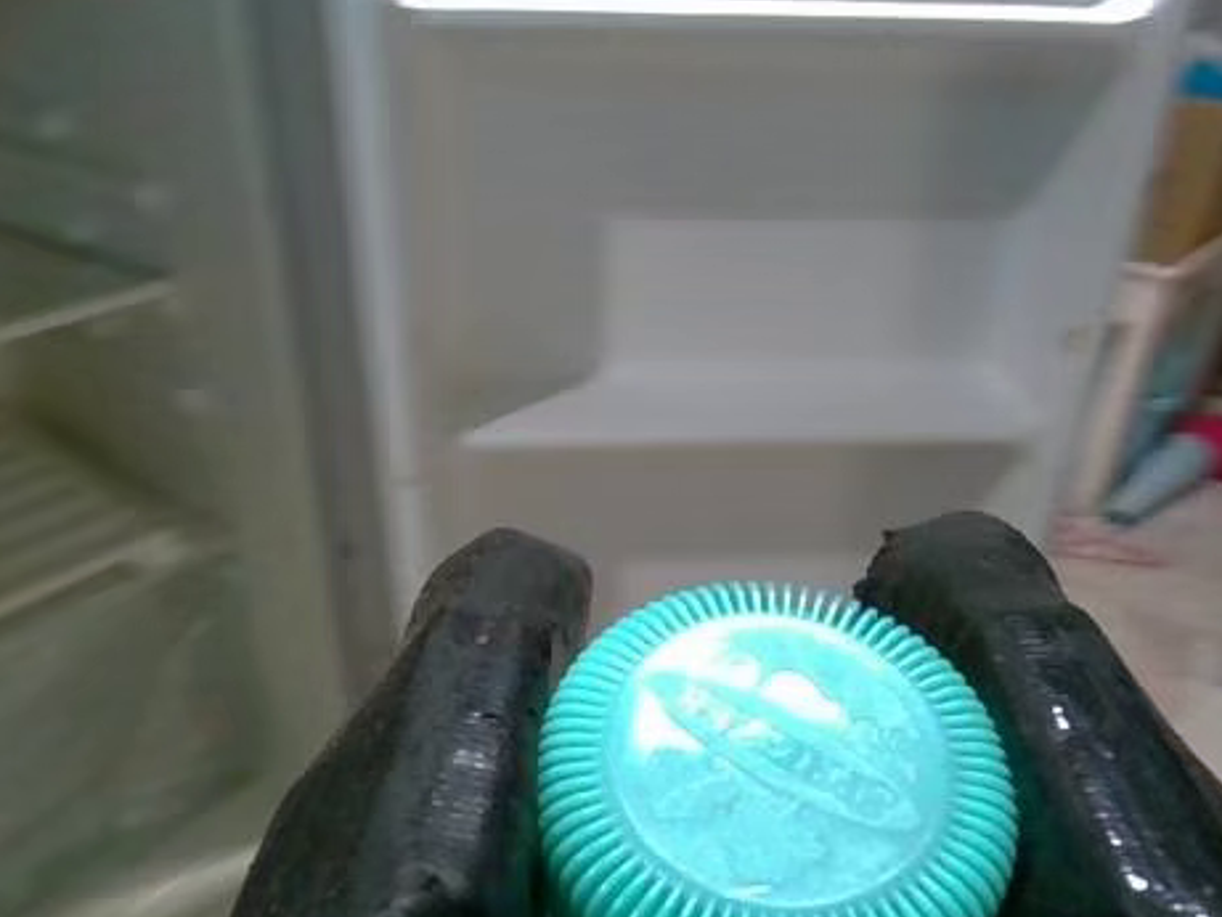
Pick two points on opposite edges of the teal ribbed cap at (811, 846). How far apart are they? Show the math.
Real span ≈ 3.0 cm
Edges: (544, 846), (1013, 846)
Span in the image = 1013 - 544 = 469 px
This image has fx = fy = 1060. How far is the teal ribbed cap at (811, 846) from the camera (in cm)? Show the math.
Depth = focal length · real span / span in the image = 1060 · 3.0 / 469 = 6.8 cm
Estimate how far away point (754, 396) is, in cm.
58.0
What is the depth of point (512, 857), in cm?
6.3
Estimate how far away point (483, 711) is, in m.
0.068
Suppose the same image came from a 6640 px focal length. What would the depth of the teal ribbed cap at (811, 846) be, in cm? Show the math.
Depth = focal length · real span / span in the image = 6640 · 3.0 / 469 = 42.5 cm
